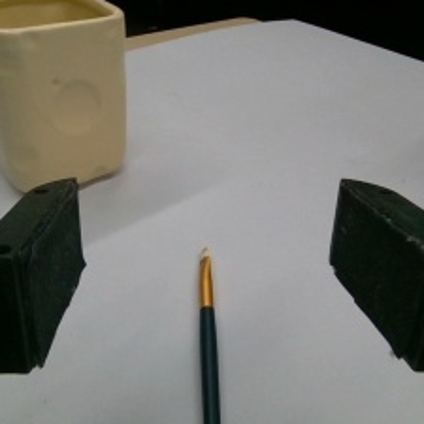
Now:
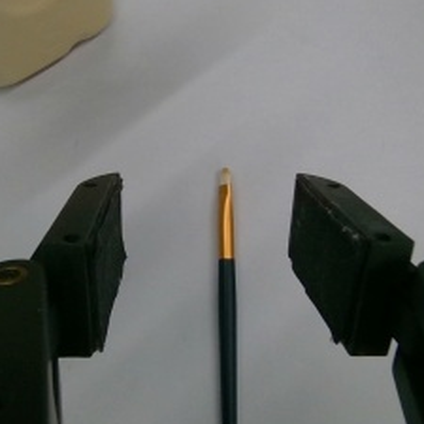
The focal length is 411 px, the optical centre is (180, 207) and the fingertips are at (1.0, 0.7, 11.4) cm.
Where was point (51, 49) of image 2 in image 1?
[79, 170]
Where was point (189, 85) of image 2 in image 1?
[176, 204]
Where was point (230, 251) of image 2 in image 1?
[210, 301]
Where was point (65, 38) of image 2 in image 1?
[90, 164]
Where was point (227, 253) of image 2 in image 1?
[206, 301]
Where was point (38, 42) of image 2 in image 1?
[71, 160]
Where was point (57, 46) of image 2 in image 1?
[83, 169]
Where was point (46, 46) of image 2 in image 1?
[76, 165]
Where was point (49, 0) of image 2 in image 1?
[85, 129]
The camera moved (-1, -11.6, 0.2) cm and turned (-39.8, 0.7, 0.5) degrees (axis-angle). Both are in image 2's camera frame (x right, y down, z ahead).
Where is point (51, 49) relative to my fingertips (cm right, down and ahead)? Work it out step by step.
Match in image 1: (79, 170)
Lens distortion: small
With the camera's turn undone = (79, 170) rotated by (39.8, -0.7, -0.5) degrees = (29, -203)
Shift in y = -203 − 49 = -252 px
Pixels from centre = -203 − 207 = -410 px
Depth = (focal length × move down − pixels from centre × move ahead) ÷ shift = (411 × (-11.6) − (-410) × 0.2) ÷ (-252) = (-4767.6 − (-82)) ÷ (-252) = -4685.6 ÷ (-252) = 18.6 cm
Right of the camera = (x − centre x) × depth ÷ focal length = (51 − 180) × 18.6 ÷ 411 = -5.8 cm
Down from the camera = (y − centre y) × depth ÷ focal length = (49 − 207) × 18.6 ÷ 411 = -7.2 cm
From the fingertips = (right, down, depth) − fingertips = (-5.8, -7.2, 18.6) − (1.0, 0.7, 11.4) = (-6.8, -7.9, 7.2) cm
Is that point where the fingertips would close? no
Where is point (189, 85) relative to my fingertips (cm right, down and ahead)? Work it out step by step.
Match in image 1: (176, 204)
Lens distortion: small
With the camera's turn undone = (176, 204) rotated by (39.8, -0.7, -0.5) degrees = (167, -141)
Shift in y = -141 − 85 = -226 px
Pixels from centre = -141 − 207 = -348 px
Depth = (focal length × move down − pixels from centre × move ahead) ÷ shift = (411 × (-11.6) − (-348) × 0.2) ÷ (-226) = (-4767.6 − (-69.6)) ÷ (-226) = -4698 ÷ (-226) = 20.8 cm
Right of the camera = (x − centre x) × depth ÷ focal length = (189 − 180) × 20.8 ÷ 411 = 0.5 cm
Down from the camera = (y − centre y) × depth ÷ focal length = (85 − 207) × 20.8 ÷ 411 = -6.2 cm
From the fingertips = (right, down, depth) − fingertips = (0.5, -6.2, 20.8) − (1.0, 0.7, 11.4) = (-0.5, -6.9, 9.4) cm
Is that point where the fingertips would close? no
